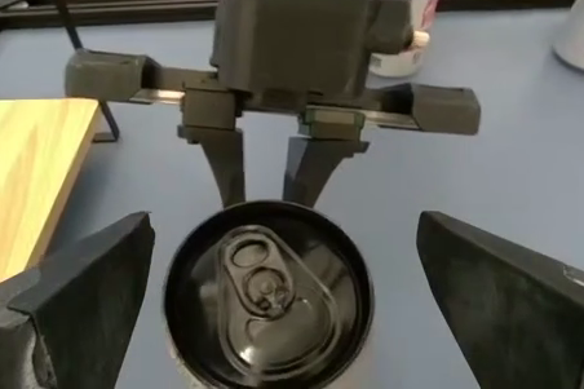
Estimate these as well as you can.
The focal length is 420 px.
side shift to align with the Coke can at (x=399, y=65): right 0.132 m
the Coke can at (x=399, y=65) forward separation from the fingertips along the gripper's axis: 0.303 m
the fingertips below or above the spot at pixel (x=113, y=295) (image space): above
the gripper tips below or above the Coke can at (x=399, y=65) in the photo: below
